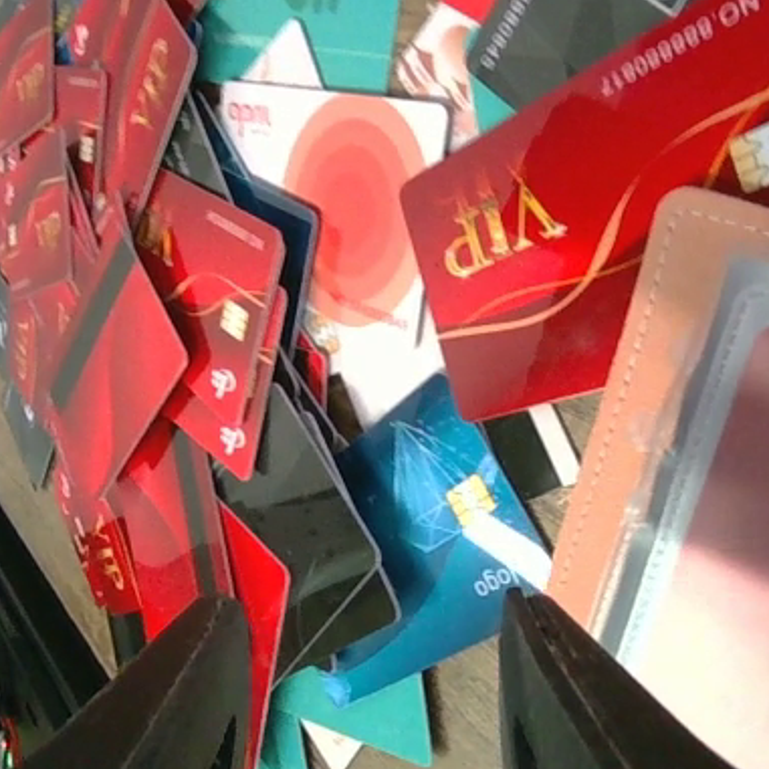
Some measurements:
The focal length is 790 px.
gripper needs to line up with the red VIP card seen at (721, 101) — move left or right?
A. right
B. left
A.
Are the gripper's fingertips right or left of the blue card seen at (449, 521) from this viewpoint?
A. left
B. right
A.
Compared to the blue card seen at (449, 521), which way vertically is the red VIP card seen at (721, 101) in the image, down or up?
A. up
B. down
A.
